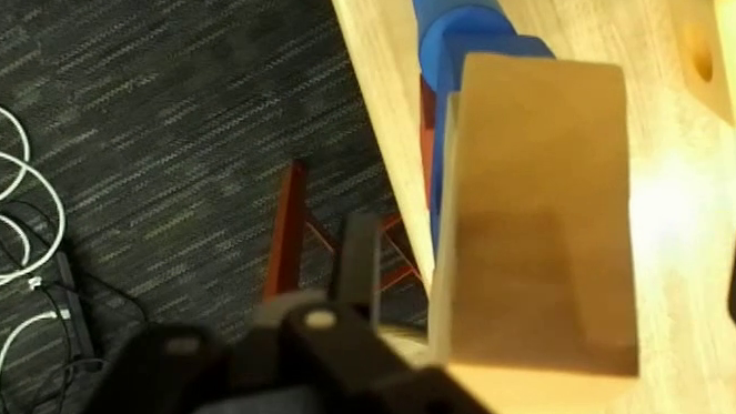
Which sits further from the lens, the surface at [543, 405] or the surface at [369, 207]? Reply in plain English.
My answer is the surface at [369, 207].
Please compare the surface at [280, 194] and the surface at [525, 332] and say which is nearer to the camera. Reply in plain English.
It's the surface at [525, 332].
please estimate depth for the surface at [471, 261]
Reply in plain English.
Roughly 16.8 cm.
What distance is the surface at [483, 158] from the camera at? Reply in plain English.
Somewhere near 17.8 cm.
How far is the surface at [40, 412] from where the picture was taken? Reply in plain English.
Estimated at 173.5 cm.
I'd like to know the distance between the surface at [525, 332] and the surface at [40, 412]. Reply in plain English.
Best guess: 176.8 cm.
